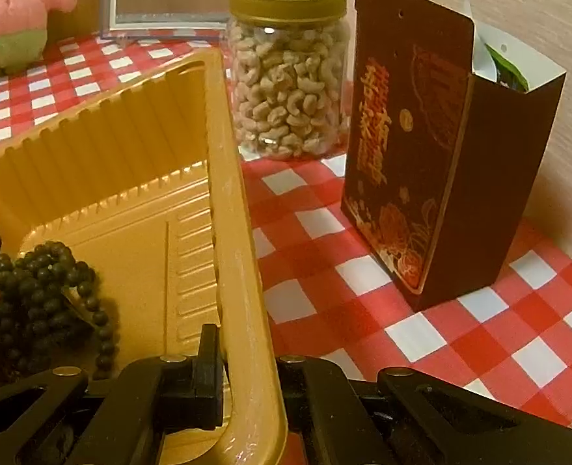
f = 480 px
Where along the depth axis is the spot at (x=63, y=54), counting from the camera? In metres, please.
0.591
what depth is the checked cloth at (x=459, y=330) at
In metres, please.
0.266
